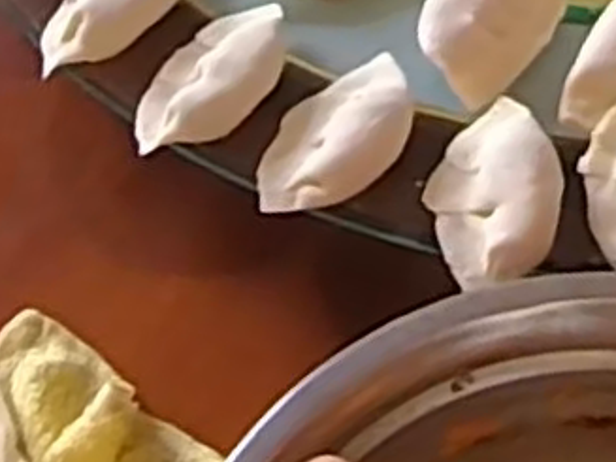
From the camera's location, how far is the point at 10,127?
0.48 meters

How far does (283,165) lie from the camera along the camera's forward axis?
0.41 meters

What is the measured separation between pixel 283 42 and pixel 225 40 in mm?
23

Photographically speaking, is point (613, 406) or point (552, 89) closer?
point (613, 406)

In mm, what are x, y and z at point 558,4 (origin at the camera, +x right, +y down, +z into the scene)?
(90, -81, 438)

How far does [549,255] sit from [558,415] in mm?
49

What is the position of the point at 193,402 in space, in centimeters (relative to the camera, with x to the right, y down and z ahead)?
(-3.9, 5.8, 42.6)

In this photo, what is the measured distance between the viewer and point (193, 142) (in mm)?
418

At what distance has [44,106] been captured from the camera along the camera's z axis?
0.49m

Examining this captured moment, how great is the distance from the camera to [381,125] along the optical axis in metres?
0.40

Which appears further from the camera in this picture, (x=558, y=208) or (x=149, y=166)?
(x=149, y=166)

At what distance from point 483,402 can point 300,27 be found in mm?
155

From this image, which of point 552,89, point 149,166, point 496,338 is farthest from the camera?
point 149,166

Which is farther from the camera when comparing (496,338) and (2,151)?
(2,151)

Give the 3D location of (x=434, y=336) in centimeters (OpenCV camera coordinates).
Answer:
(3.6, 3.0, 35.8)

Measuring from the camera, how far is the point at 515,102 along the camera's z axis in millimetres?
407

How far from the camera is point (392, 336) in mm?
355

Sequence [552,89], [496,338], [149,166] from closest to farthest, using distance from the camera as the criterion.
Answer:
[496,338]
[552,89]
[149,166]

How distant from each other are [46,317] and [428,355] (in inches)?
5.92

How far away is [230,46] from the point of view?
42.5 cm

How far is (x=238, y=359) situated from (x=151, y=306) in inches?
1.45

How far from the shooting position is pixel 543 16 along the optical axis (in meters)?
0.43

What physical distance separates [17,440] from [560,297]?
179 mm
